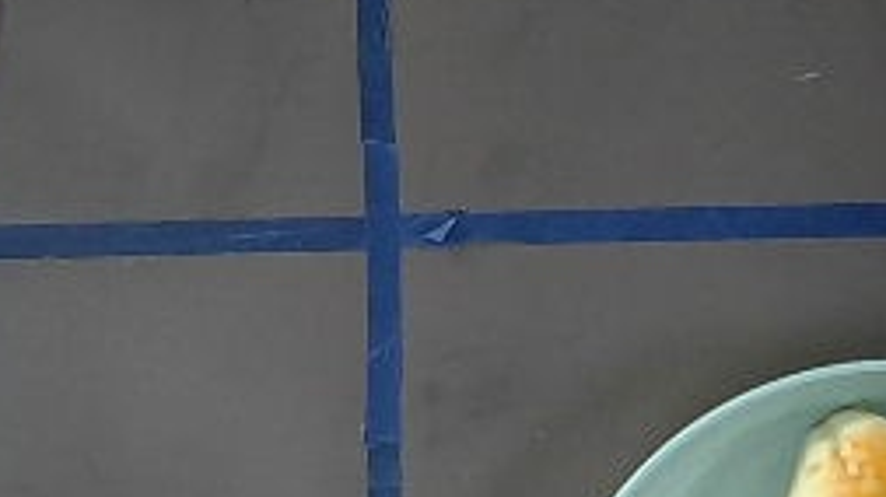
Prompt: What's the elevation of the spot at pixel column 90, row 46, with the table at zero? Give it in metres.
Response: Approximately 0.000m

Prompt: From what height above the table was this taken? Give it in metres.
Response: Approximately 0.475m

